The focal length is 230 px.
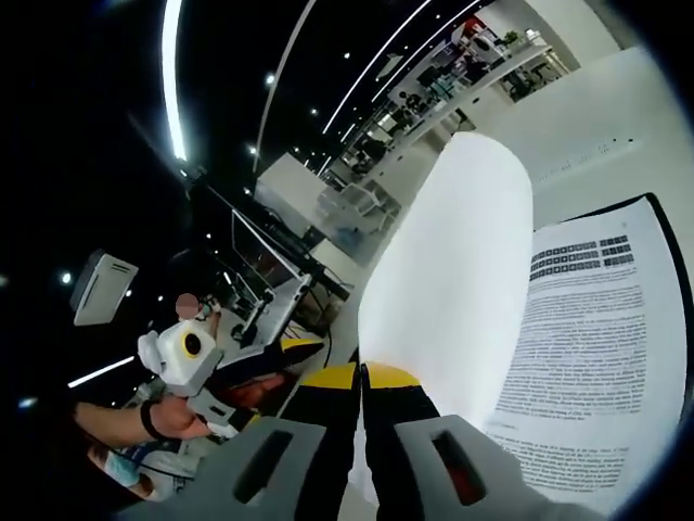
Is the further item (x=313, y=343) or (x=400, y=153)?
(x=400, y=153)

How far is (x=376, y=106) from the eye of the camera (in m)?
4.519

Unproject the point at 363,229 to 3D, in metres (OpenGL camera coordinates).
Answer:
(0.133, 0.592, -3.754)

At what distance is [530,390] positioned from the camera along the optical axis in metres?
0.120

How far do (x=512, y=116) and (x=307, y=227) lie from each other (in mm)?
4265

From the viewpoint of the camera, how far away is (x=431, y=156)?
2.401 meters

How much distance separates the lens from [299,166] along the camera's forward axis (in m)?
4.576

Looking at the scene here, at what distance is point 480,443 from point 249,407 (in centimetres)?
26.6

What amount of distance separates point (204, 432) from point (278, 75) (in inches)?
136.46

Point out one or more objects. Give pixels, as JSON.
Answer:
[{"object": "printed sheet", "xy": [591, 337]}]

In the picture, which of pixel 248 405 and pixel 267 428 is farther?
pixel 248 405

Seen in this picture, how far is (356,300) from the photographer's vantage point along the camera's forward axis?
0.576 m

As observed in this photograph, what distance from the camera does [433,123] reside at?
209.8 cm

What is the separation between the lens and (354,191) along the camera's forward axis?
3.265 meters

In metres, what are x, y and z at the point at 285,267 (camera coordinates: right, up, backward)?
(-0.165, -0.005, -0.522)

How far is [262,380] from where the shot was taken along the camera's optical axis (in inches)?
9.23

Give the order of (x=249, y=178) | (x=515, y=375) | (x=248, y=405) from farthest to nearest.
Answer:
1. (x=249, y=178)
2. (x=248, y=405)
3. (x=515, y=375)

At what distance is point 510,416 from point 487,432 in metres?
0.023
